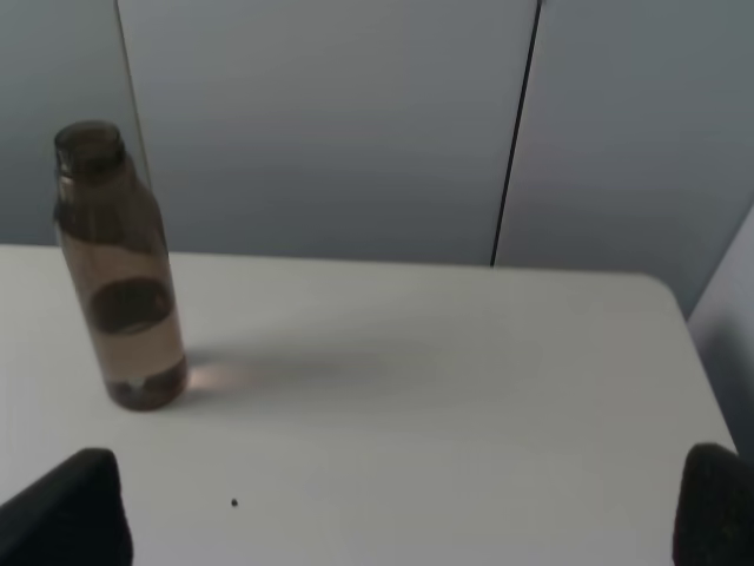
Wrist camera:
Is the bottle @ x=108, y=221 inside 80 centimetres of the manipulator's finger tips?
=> yes
